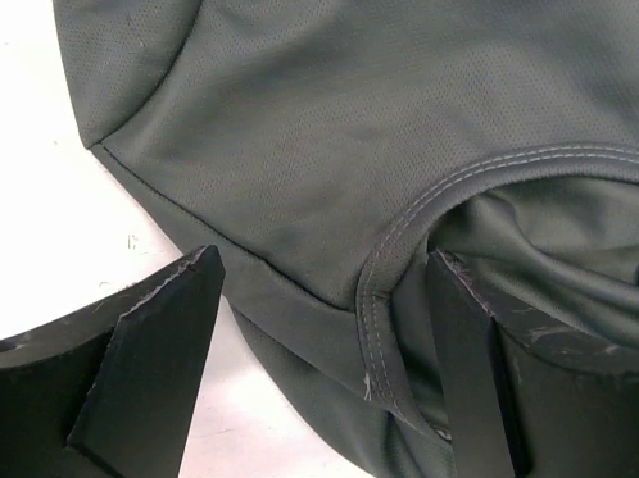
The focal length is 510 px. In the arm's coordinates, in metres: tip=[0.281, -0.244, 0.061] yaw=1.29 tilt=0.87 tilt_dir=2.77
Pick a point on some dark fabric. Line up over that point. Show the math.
Dark fabric: at (341, 83)
Where the gripper would land: (318, 255)
Gap right in the image ≈ 0.007 m
Gap up in the image ≈ 0.054 m
Image right, in the arm's axes = (cos(yaw), sin(yaw)) = (cos(1.29), sin(1.29)) = (0.277, 0.961)
Image up, in the arm's axes = (-sin(yaw), cos(yaw)) = (-0.961, 0.277)
Move = gap right × image right + gap up × image up = 0.007 × (0.277, 0.961) + 0.054 × (-0.961, 0.277) = (-0.050, 0.022) m
New position = tip + move = (0.281, -0.244) + (-0.050, 0.022) = (0.231, -0.222) m
Length of the move = √((-0.050)² + 0.022²) = 0.055 m
Lined up before the move (within 0.02 m)? 0.055 ≥ 0.02, so no
